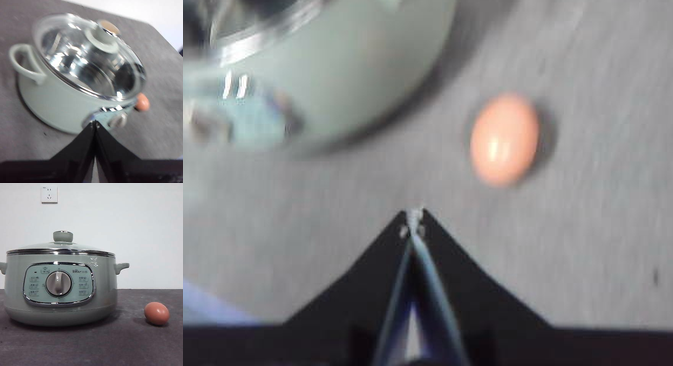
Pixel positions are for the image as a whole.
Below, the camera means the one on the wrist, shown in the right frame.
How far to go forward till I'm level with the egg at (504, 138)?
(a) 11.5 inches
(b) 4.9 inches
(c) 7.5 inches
(c) 7.5 inches

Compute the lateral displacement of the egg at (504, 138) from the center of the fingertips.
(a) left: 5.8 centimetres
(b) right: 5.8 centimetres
(b) right: 5.8 centimetres

